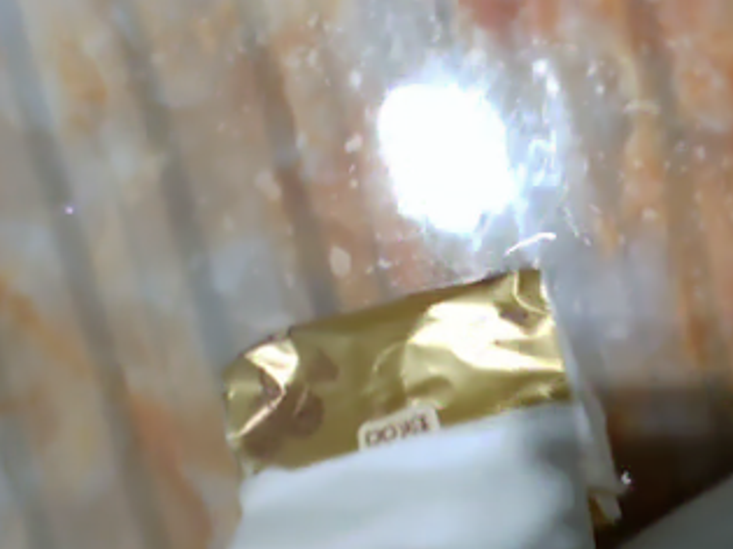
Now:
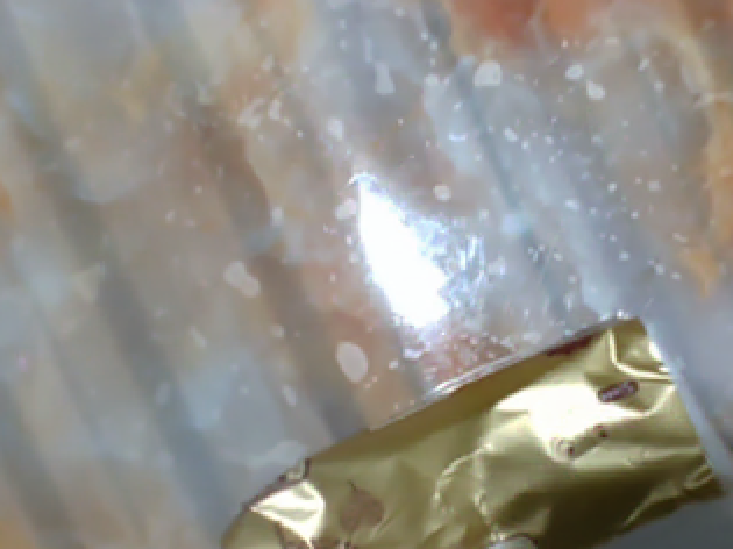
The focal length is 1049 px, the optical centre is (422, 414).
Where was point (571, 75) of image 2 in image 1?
[536, 69]
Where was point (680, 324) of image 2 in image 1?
[582, 276]
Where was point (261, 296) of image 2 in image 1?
[280, 200]
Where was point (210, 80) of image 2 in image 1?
[267, 26]
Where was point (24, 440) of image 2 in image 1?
[88, 277]
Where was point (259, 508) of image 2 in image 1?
[251, 356]
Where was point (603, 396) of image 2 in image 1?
[503, 318]
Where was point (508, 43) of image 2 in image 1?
[493, 35]
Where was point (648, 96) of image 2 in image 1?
[591, 99]
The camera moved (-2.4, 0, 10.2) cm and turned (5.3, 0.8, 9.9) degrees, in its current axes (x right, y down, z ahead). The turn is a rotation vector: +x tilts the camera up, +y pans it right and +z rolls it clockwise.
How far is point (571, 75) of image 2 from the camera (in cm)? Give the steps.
In image 1: (536, 69)
Lens distortion: small
Corrected for the turn = (536, 69) rotated by (-5.3, -0.8, -9.9) degrees = (467, 161)
Parallax in x = 467 - 571 = -104 px
Pixels from centre = 467 - 422 = 45 px
Depth = (focal length * move right - pixels from centre * move ahead) / parallax = (1049 * (-2.4) - 45 * 10.2) / (-104) = (-2517.6 - 459) / (-104) = -2976.6 / (-104) = 28.6 cm
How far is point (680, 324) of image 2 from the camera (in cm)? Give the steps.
In image 1: (582, 276)
Lens distortion: small
Corrected for the turn = (582, 276) rotated by (-5.3, -0.8, -9.9) degrees = (548, 350)
Parallax in x = 548 - 680 = -132 px
Pixels from centre = 548 - 422 = 126 px
Depth = (focal length * move right - pixels from centre * move ahead) / parallax = (1049 * (-2.4) - 126 * 10.2) / (-132) = (-2517.6 - 1285.2) / (-132) = -3802.8 / (-132) = 28.8 cm
